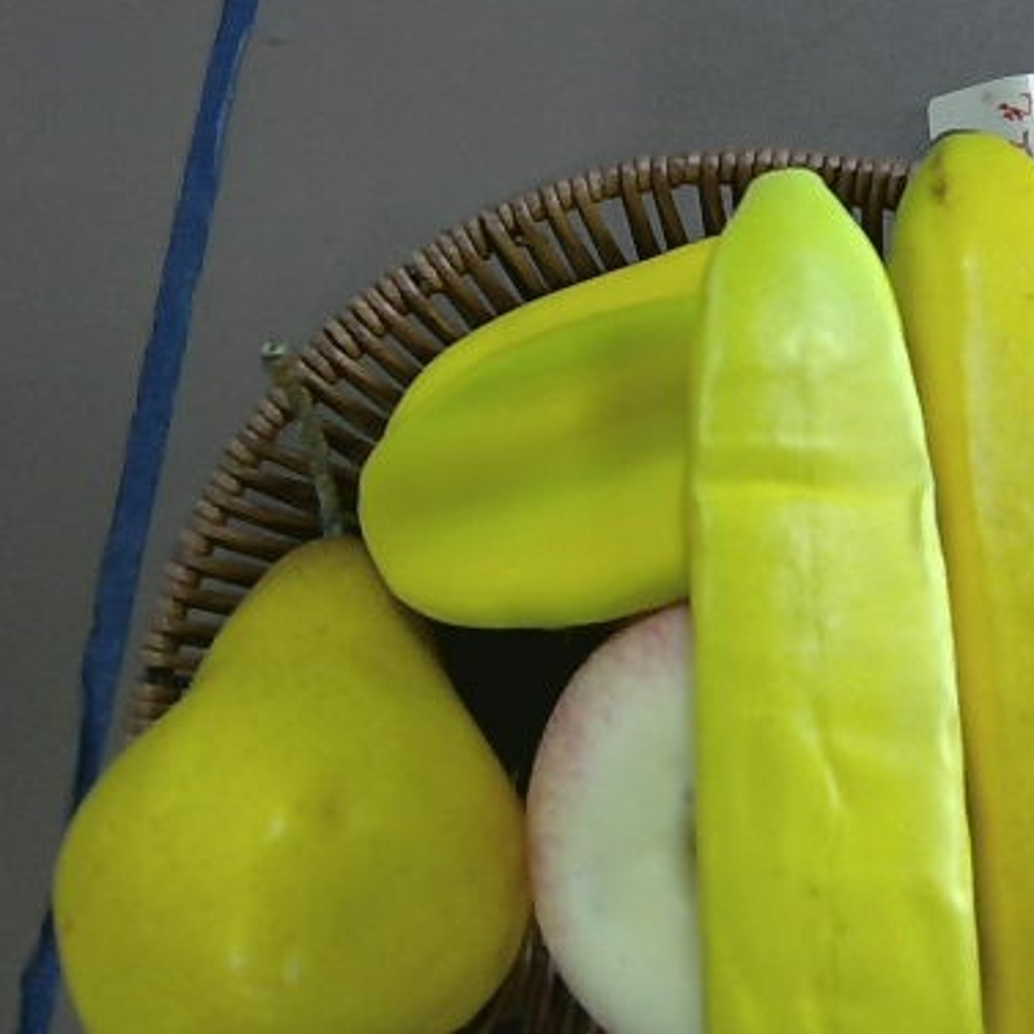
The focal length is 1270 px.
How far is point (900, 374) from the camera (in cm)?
17.5
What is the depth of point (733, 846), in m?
0.157
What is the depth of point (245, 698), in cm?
20.3
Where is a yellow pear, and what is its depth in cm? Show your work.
Pixel: (297, 857)
Endpoints: (97, 785), (511, 785)
Span in pixels = 511 - 97 = 414 px
Real span ≈ 6.4 cm
Distance = focal length × real span / span in pixels = 1270 × 6.4 / 414 = 19.6 cm
